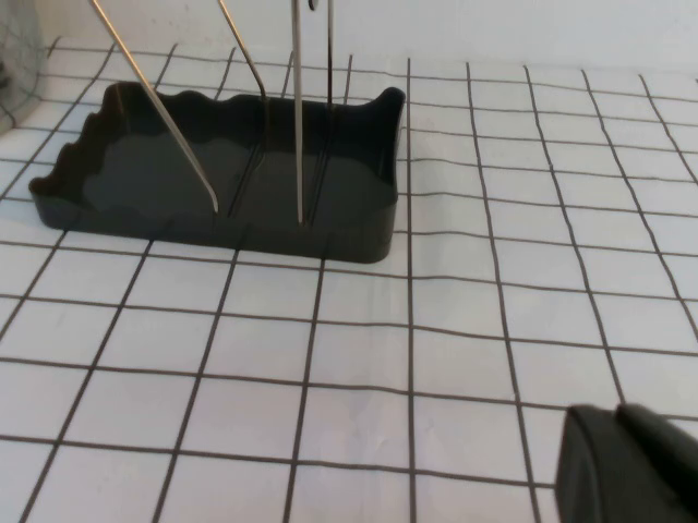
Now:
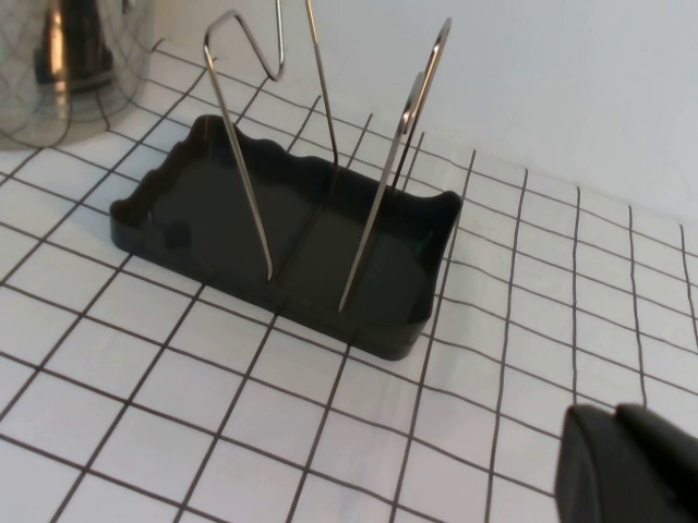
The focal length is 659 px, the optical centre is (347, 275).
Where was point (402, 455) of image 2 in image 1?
[407, 346]
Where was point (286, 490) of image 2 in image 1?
[288, 409]
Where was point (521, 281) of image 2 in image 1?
[490, 161]
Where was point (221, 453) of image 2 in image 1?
[208, 391]
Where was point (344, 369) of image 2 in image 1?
[323, 283]
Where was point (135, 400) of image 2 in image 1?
[100, 363]
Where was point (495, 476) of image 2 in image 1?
[512, 342]
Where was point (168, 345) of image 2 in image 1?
[125, 305]
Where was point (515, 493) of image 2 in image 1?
[538, 352]
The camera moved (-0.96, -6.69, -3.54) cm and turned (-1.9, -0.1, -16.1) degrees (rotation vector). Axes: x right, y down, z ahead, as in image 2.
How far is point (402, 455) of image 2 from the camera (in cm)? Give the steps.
In image 1: (407, 346)
Lens distortion: small
Corrected for the turn = (407, 346) rotated by (1.9, 0.1, 16.1) degrees = (389, 338)
Disparity in y = 338 − 455 = -117 px
Pixels from centre = 338 − 275 = 63 px
Depth = (focal length × move down − pixels from centre × move ahead) / disparity = (659 × (-6.69) − 63 × (-3.54)) / (-117) = (-4408.71 − (-223.02)) / (-117) = -4185.69 / (-117) = 35.8 cm
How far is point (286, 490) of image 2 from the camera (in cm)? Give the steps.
In image 1: (288, 409)
Lens distortion: small
Corrected for the turn = (288, 409) rotated by (1.9, 0.1, 16.1) degrees = (258, 365)
Disparity in y = 365 − 490 = -125 px
Pixels from centre = 365 − 275 = 90 px
Depth = (focal length × move down − pixels from centre × move ahead) / disparity = (659 × (-6.69) − 90 × (-3.54)) / (-125) = (-4408.71 − (-318.6)) / (-125) = -4090.11 / (-125) = 32.7 cm
